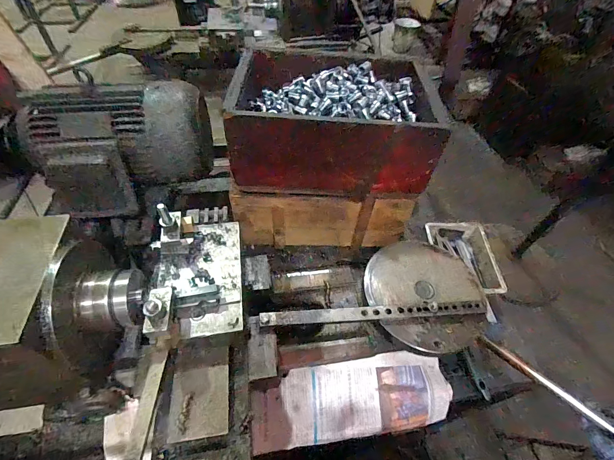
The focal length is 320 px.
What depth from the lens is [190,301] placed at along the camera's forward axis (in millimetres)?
414

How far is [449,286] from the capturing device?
508mm

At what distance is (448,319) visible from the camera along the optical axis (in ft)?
1.553

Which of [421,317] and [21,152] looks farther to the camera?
[21,152]

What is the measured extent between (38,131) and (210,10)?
797 mm

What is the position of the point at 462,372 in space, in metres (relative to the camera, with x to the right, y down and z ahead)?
(0.273, 0.250, 0.562)

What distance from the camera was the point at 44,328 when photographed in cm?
31.4

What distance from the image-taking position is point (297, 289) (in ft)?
1.739

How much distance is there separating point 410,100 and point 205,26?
0.866 metres

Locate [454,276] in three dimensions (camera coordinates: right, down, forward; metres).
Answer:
(0.240, 0.076, 0.524)

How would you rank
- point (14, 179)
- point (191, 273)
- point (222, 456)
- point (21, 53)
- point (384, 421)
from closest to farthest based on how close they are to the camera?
1. point (222, 456)
2. point (191, 273)
3. point (384, 421)
4. point (14, 179)
5. point (21, 53)

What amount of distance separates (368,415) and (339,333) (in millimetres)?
146

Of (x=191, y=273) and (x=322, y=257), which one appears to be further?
(x=322, y=257)

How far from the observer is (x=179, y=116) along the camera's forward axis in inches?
22.89

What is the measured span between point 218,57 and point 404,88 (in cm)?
69.3

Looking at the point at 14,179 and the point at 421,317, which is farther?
the point at 14,179

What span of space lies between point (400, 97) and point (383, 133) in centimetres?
14.2

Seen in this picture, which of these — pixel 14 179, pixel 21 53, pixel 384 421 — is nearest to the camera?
pixel 384 421

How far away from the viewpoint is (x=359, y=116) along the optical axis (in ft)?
1.792

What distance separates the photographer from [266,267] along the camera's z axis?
20.51 inches

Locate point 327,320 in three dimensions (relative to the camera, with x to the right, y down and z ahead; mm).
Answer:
(30, 130, 461)

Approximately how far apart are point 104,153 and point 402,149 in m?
0.481

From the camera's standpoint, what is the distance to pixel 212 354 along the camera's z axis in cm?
41.7
